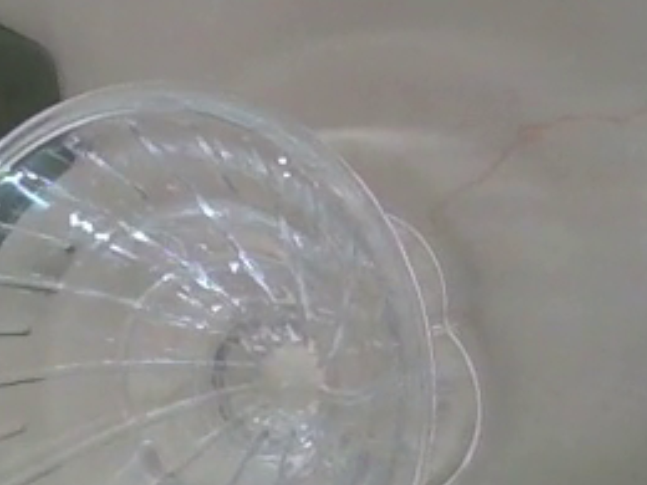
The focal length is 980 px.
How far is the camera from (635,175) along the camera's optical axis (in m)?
0.224

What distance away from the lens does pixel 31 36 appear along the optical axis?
0.281 metres

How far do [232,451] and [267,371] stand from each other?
22 millimetres

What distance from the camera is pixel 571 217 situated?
0.746 feet

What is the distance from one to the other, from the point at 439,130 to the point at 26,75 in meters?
0.111

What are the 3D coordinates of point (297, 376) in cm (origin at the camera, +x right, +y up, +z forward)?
(-0.7, -3.3, 24.3)

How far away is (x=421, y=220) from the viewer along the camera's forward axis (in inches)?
9.37

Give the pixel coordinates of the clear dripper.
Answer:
[177, 379]

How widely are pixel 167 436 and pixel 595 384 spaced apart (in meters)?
0.103

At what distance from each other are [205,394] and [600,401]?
0.094m

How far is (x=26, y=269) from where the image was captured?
0.205 metres

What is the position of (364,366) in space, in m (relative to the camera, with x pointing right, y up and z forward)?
(0.009, -0.030, 0.238)

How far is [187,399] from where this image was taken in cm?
24.5

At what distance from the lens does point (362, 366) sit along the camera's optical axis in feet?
0.781

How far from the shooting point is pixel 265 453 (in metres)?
0.243
